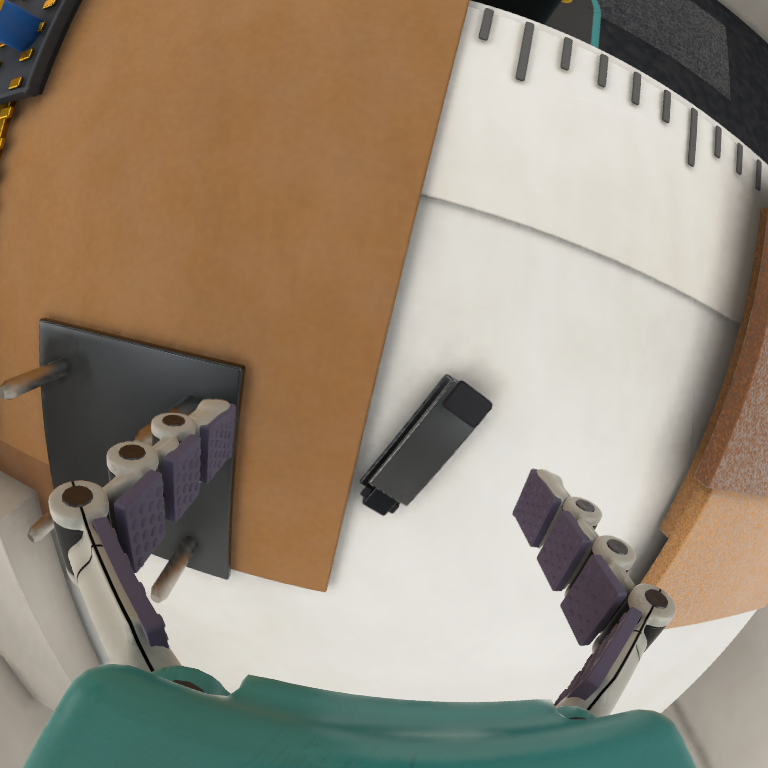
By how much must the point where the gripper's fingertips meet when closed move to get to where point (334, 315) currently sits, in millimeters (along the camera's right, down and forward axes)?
(-26, -68, 64)

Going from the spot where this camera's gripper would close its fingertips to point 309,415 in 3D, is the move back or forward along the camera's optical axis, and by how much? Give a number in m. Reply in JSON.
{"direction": "forward", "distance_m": 0.081}

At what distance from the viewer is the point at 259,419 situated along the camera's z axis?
228 mm

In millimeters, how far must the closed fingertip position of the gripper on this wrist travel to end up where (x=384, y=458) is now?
96

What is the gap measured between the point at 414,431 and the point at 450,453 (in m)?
0.03

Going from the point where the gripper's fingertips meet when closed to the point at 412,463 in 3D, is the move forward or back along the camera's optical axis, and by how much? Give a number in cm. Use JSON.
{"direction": "forward", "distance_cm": 8.1}

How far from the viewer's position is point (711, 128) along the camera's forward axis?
17.3 centimetres

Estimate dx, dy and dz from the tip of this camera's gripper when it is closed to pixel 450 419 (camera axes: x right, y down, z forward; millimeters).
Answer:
(38, -11, 74)

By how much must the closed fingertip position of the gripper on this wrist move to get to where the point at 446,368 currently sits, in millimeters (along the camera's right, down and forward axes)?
(38, -40, 83)

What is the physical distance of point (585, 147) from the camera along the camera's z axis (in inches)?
7.32

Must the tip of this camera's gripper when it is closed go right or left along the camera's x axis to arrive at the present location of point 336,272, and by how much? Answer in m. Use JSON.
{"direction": "left", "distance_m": 0.025}

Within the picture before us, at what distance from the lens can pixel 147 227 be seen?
0.19 metres

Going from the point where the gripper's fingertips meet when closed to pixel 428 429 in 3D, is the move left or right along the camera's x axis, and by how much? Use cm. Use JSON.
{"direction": "right", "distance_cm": 2.6}

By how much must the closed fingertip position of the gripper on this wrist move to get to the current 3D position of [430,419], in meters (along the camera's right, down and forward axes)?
(0.027, -0.011, 0.074)

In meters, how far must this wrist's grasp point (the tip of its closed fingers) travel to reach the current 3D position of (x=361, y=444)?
0.10

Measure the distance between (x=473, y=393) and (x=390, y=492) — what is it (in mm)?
79

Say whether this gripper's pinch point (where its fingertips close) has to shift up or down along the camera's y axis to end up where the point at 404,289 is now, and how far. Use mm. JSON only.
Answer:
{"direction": "up", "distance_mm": 84}

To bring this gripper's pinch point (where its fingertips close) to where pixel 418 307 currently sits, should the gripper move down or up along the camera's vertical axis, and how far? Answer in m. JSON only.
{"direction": "up", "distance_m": 0.074}

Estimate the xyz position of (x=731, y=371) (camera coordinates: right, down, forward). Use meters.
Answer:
(0.265, -0.010, 0.217)

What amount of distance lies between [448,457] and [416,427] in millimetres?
27
